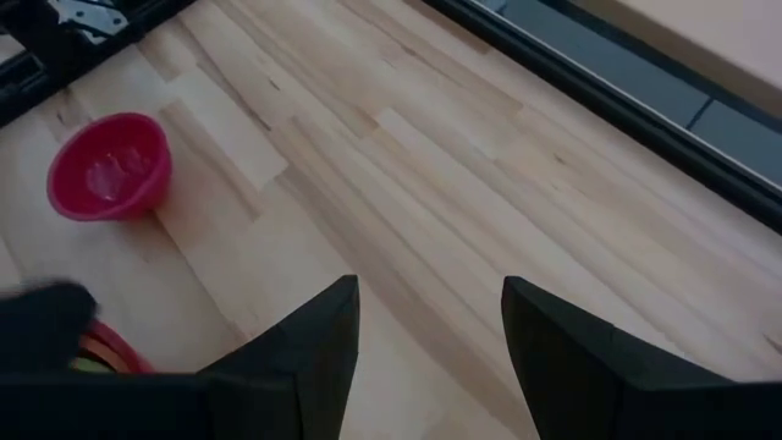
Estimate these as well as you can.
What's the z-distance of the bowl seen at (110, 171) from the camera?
Approximately 41 cm
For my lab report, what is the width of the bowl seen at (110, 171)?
Approximately 12 cm
